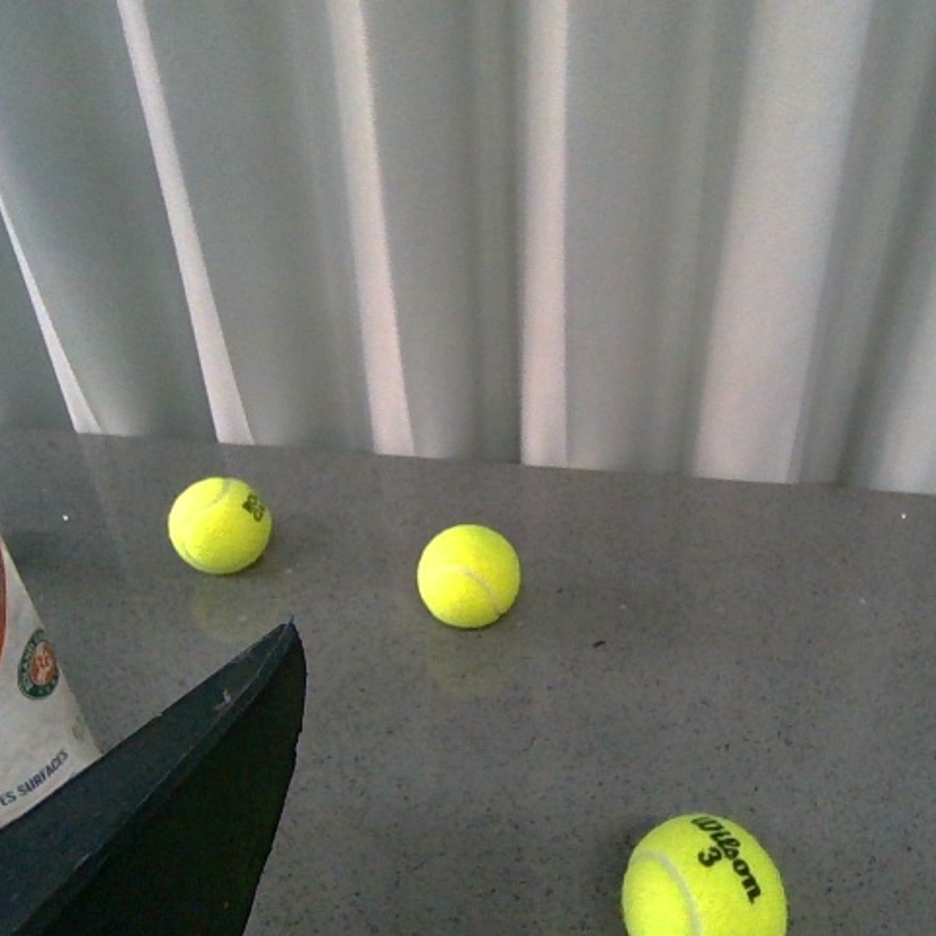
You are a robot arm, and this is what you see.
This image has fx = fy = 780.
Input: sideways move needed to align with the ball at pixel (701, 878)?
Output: Right: 0.049 m.
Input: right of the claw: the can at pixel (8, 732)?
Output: No.
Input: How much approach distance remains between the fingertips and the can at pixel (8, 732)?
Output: 0.121 m.
